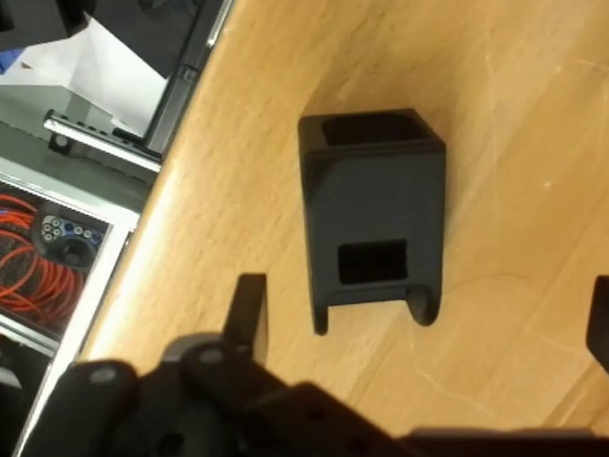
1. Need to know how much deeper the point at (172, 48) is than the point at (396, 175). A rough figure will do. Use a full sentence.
How much farther the point at (172, 48) is than the point at (396, 175) from the camera: 25 centimeters.
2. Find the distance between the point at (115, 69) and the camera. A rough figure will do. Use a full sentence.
Looking through the camera, the point at (115, 69) is about 44 centimeters away.
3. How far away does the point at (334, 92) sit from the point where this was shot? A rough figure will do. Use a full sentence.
From the viewpoint of this photo, the point at (334, 92) is 22 centimeters away.
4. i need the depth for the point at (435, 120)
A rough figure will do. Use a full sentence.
From where the picture was taken, the point at (435, 120) is about 23 centimeters away.
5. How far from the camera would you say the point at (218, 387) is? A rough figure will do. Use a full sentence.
Seen from the camera, the point at (218, 387) lies at a depth of 11 centimeters.
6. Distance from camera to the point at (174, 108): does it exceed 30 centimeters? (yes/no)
yes
